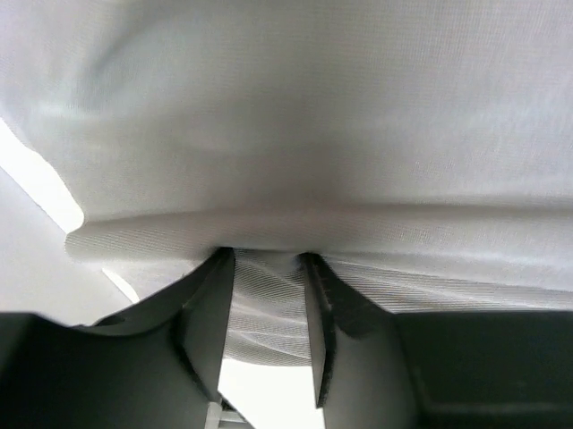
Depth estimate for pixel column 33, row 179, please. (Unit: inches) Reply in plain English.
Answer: The distance from the camera to pixel column 33, row 179 is 5.6 inches.
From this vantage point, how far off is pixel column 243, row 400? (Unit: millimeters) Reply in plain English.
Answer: The range from the camera to pixel column 243, row 400 is 313 millimeters.
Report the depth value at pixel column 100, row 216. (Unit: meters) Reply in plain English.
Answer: Pixel column 100, row 216 sits 0.148 meters from the camera.
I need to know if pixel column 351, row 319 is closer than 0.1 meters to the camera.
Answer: Yes
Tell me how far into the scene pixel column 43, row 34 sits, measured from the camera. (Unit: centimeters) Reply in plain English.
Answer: Looking through the camera, pixel column 43, row 34 is about 9.6 centimeters away.
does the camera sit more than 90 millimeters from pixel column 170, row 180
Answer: Yes
